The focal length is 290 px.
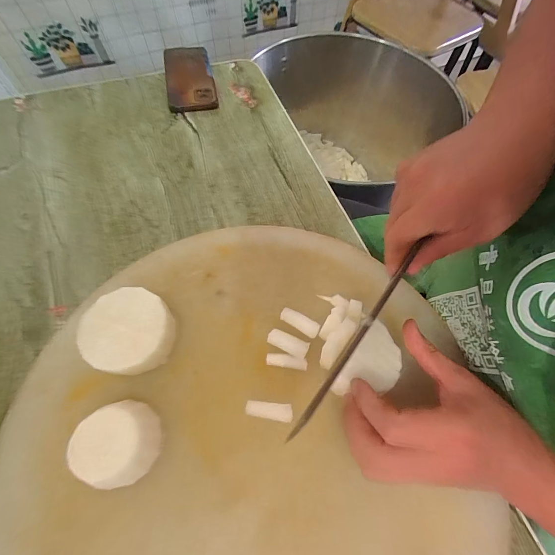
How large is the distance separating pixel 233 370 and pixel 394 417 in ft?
0.475

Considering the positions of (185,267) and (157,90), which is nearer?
(185,267)

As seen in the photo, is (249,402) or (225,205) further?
(225,205)

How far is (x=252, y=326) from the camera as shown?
0.292 meters

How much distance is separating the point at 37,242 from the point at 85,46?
820 millimetres

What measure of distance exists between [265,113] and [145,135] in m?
0.187

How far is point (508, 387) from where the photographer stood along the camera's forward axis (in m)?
0.218

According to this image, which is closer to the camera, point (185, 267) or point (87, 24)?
point (185, 267)

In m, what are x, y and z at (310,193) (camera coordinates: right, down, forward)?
(0.045, -0.115, 0.404)

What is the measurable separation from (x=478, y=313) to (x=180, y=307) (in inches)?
11.03

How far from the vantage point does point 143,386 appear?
0.264 meters

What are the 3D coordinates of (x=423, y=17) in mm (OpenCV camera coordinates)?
(448, -795, 885)

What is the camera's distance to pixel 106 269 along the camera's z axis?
0.342 meters

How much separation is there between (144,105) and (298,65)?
437 mm

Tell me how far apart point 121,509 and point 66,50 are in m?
1.113

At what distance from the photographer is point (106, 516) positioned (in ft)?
0.733

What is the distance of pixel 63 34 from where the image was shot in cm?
80.6

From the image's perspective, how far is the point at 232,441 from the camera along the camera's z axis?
0.248 meters

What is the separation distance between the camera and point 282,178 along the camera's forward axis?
1.357 feet

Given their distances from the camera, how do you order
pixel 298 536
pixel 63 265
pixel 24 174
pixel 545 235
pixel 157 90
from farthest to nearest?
pixel 157 90 > pixel 24 174 > pixel 63 265 > pixel 298 536 > pixel 545 235

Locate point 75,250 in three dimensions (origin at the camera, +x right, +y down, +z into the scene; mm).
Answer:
(-236, -31, 352)

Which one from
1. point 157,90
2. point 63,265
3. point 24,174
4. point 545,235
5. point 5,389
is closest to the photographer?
point 545,235

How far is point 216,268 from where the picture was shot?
31.9 cm
